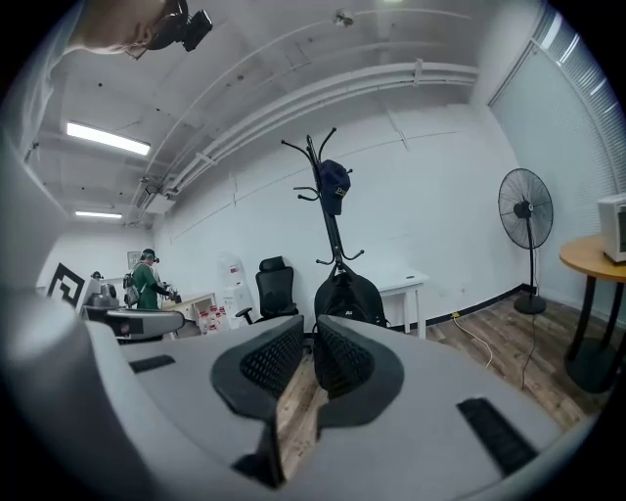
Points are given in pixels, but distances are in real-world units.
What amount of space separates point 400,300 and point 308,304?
3.467 feet

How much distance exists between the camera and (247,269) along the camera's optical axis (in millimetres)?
2052

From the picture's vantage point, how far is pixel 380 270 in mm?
1408

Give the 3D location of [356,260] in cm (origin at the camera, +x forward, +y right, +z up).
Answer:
(156.7, 46.9, -14.8)

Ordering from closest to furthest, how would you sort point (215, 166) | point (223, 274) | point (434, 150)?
point (434, 150), point (223, 274), point (215, 166)

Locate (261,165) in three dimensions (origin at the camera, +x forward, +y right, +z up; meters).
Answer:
(1.966, -0.768, 1.208)

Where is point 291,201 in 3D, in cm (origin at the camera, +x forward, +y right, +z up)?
(180.6, -27.1, 58.3)

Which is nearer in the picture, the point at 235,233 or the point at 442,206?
the point at 442,206

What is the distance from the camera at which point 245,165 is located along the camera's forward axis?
2079 millimetres

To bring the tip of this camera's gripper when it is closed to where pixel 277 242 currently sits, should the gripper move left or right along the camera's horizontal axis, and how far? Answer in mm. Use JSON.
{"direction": "left", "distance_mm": 462}

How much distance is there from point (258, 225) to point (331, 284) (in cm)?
165.7

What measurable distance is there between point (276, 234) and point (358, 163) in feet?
4.346

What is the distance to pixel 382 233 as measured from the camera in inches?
57.87

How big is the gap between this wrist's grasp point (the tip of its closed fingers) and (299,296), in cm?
178.1

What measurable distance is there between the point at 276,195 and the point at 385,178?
136.2 centimetres

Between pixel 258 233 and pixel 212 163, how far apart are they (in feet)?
4.410

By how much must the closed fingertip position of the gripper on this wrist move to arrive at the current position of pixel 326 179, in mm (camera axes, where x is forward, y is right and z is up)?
(529, 65, 361)

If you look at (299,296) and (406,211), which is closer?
(406,211)

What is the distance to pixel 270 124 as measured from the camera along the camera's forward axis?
58.29 inches

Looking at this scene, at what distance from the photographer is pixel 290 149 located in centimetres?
181.3

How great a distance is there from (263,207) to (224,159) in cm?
147.5

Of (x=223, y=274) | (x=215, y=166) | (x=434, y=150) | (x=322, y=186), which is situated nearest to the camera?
(x=322, y=186)

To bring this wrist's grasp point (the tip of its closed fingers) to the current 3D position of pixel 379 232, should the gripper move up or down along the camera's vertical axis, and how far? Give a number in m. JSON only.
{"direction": "up", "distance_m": 0.210}

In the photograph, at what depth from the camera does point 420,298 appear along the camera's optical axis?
89.3 centimetres

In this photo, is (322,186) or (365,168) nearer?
(322,186)

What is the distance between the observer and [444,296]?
4.067ft

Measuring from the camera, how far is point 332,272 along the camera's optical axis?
2.110ft
